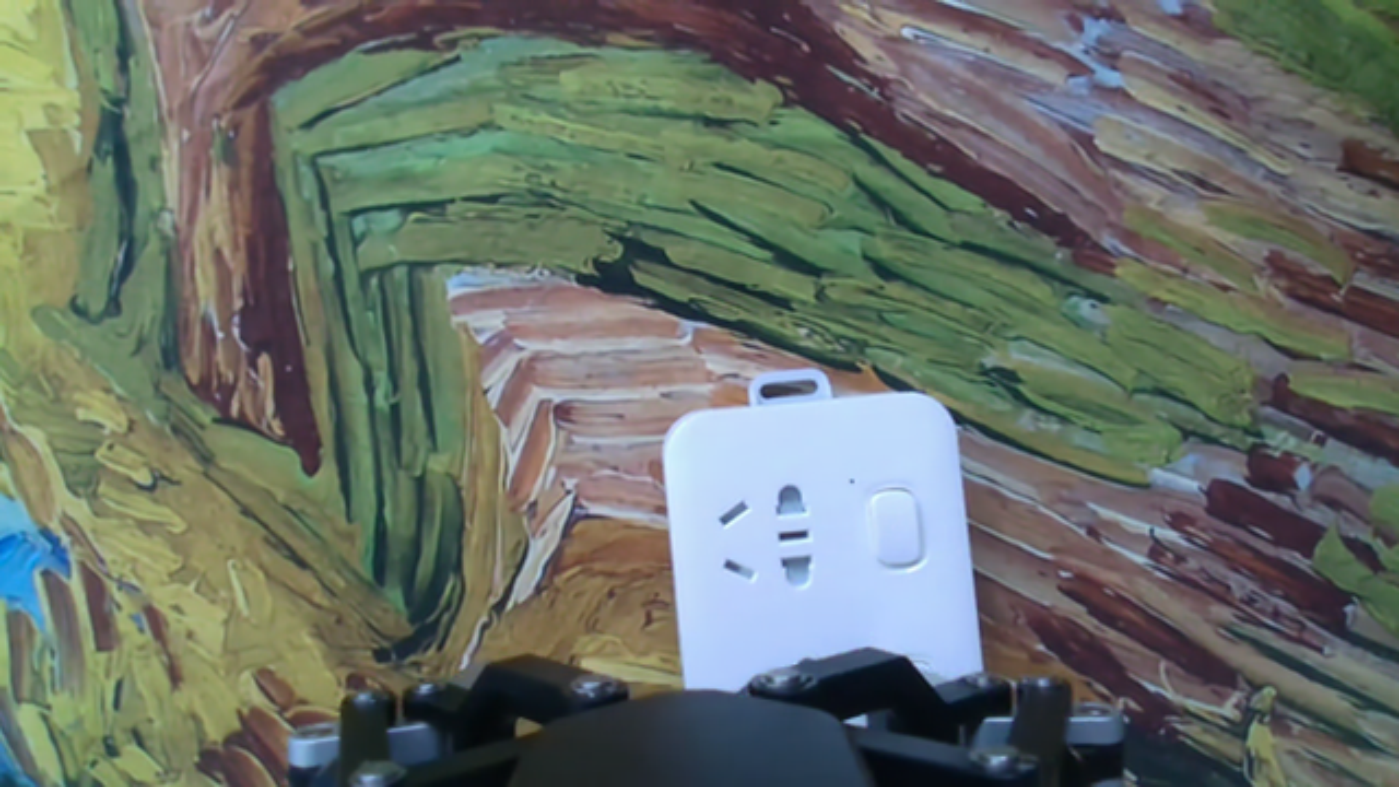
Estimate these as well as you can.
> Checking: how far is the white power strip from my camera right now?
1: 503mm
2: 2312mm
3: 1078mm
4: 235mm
4
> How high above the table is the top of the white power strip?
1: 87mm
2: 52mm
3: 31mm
3
